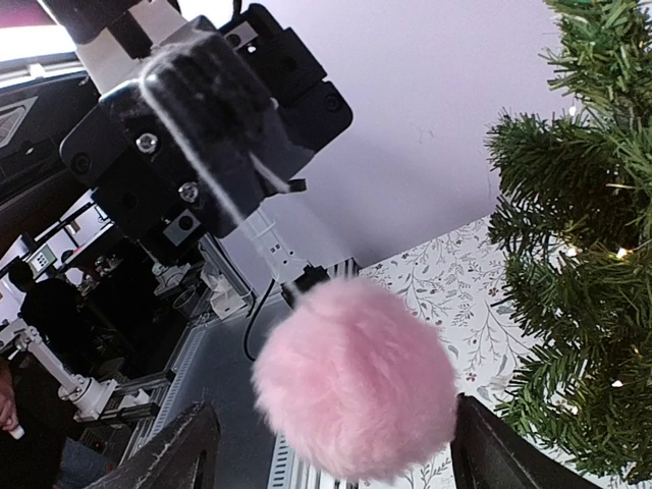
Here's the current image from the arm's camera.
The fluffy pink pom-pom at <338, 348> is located 27 millimeters from the end effector's fingertips.
